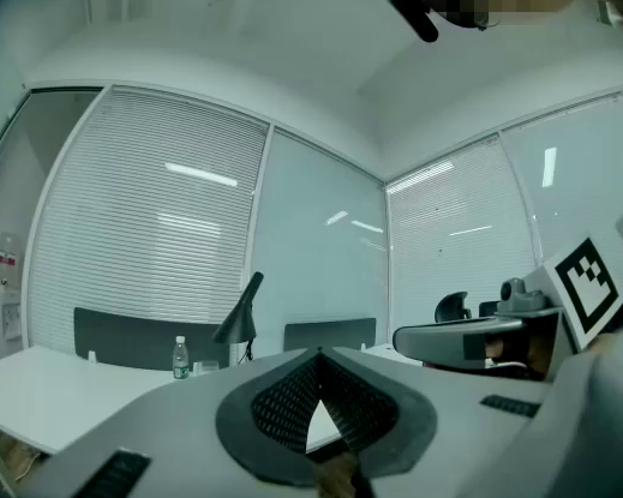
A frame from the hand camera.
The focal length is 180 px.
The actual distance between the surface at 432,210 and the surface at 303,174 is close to 1.09 m.
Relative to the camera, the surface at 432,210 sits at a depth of 1.33 m.
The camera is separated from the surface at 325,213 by 1.33 m.
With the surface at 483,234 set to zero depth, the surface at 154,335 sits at -0.36 m.
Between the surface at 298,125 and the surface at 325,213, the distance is 0.78 m.
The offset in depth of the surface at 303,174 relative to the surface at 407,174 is -0.28 m.
